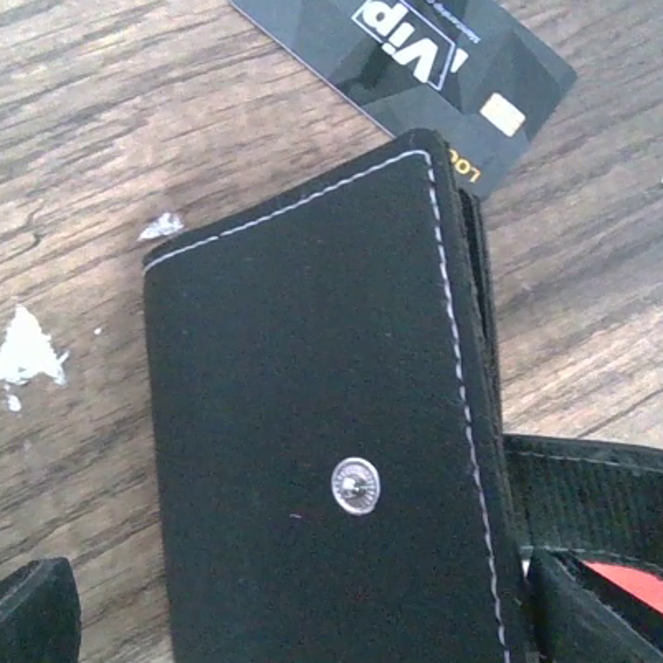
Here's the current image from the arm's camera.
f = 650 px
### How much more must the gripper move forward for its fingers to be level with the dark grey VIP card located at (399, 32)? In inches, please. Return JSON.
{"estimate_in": 4.8}

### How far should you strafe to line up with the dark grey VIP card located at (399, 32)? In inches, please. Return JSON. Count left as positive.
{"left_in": -1.0}

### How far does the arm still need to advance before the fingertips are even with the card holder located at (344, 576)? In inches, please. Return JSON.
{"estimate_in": 0.2}

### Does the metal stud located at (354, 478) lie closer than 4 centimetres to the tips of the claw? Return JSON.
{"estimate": true}

